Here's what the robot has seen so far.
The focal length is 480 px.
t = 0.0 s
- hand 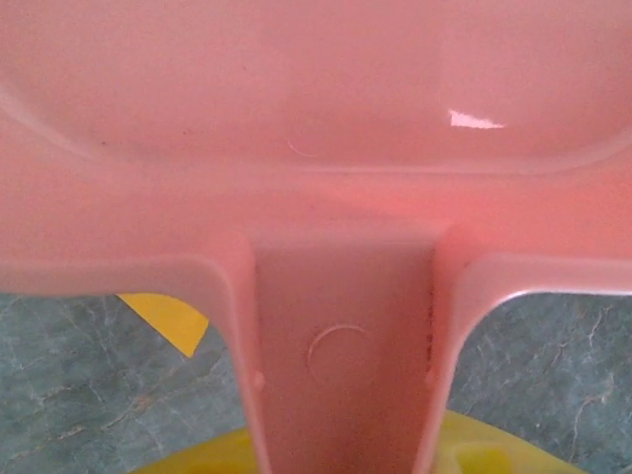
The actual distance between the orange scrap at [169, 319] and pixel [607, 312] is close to 44.9 cm.
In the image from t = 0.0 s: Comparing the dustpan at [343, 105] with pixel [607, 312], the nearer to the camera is the dustpan at [343, 105].
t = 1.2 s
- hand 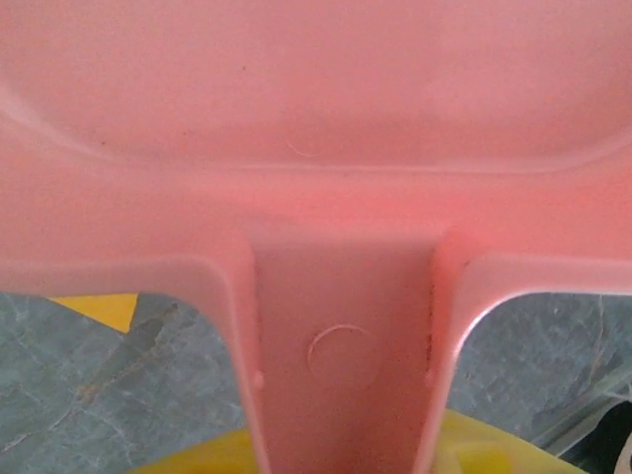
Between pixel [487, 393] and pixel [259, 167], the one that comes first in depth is pixel [259, 167].
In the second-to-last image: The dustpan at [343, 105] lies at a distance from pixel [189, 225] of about 3.0 cm.
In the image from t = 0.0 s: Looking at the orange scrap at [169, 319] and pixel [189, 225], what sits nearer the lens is pixel [189, 225].
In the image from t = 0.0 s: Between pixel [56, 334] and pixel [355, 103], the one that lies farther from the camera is pixel [56, 334].
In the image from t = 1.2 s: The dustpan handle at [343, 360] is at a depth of 6.2 cm.
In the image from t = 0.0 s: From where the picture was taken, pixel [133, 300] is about 31.5 cm away.
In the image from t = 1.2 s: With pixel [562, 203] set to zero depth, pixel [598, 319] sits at 33.8 cm.
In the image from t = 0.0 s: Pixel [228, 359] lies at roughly 33.5 cm from the camera.
